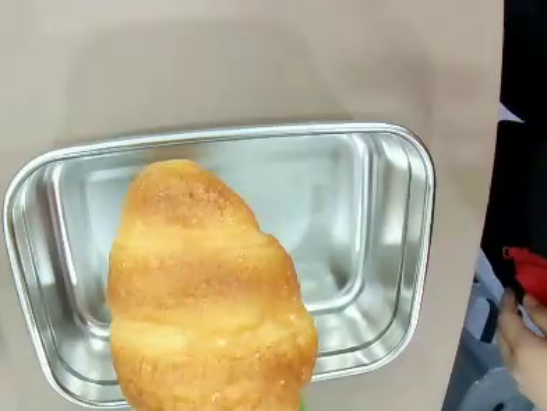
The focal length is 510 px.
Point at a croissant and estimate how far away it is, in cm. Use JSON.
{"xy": [212, 337], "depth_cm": 10.5}
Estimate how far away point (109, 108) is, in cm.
23.1
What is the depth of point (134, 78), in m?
0.226
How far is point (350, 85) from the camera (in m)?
0.240
